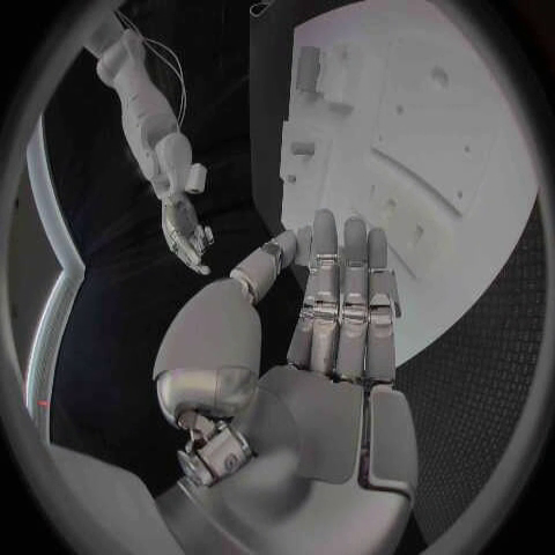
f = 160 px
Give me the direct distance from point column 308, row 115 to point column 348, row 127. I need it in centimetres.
9.5 cm
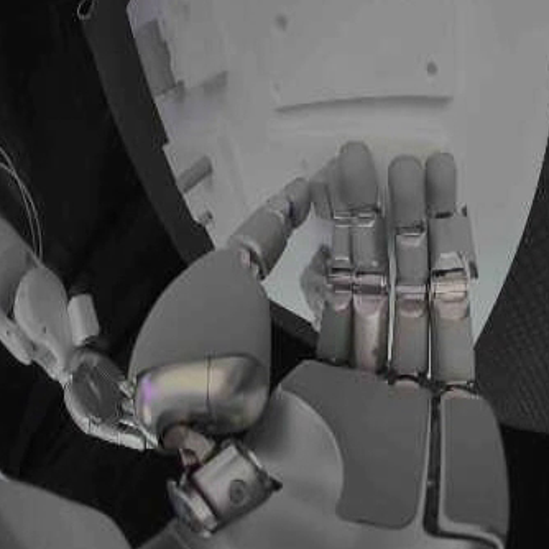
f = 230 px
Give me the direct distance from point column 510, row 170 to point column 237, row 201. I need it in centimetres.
21.2 cm
